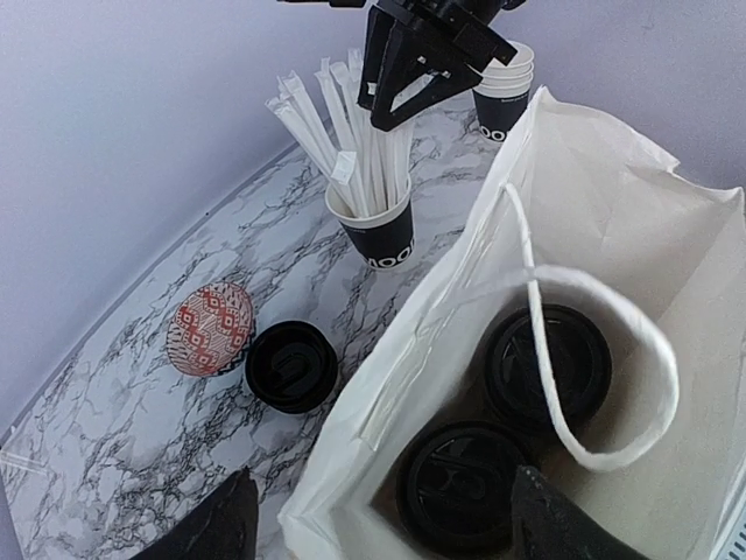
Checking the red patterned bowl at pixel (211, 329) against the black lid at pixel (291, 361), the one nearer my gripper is the black lid.
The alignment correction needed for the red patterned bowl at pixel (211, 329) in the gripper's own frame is 210 mm left and 149 mm down.
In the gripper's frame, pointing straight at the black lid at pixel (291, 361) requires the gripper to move down.
